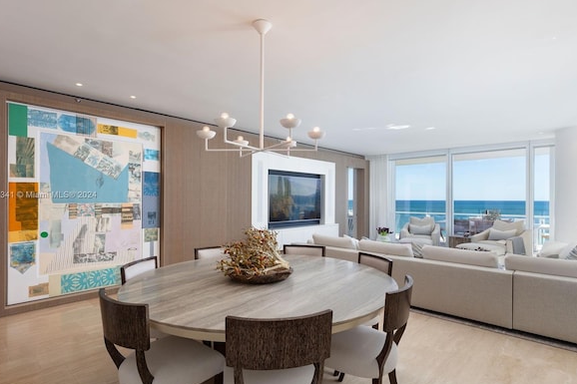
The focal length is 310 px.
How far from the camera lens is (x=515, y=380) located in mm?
2272

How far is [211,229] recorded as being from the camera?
201 inches

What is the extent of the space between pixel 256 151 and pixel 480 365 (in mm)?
2512

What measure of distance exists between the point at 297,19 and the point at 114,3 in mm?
1192

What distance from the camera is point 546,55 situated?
107 inches

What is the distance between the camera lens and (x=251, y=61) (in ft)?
9.54

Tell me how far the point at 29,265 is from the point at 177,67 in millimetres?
2811

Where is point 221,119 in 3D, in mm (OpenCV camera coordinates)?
(-510, -550, 2385)

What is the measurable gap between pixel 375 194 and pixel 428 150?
6.19 feet

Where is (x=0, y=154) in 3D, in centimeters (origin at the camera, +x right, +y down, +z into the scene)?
(-305, -40, 334)

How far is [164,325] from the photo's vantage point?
1.40 m

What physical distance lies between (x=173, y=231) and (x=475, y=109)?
464 cm

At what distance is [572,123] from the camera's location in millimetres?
5058

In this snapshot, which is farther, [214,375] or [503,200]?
[503,200]

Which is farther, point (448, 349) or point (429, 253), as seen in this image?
point (429, 253)

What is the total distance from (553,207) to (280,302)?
7116 mm

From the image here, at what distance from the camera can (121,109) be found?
4297 mm

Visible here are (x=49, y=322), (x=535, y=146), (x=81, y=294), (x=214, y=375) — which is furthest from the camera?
(x=535, y=146)

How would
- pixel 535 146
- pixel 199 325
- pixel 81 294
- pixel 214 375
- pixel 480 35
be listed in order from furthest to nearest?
pixel 535 146 > pixel 81 294 > pixel 480 35 > pixel 214 375 > pixel 199 325

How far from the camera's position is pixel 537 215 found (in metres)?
6.77

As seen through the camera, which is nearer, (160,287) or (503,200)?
(160,287)

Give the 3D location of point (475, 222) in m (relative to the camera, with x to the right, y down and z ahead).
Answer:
(4.49, 0.74, 7.56)

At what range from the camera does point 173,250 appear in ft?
15.2
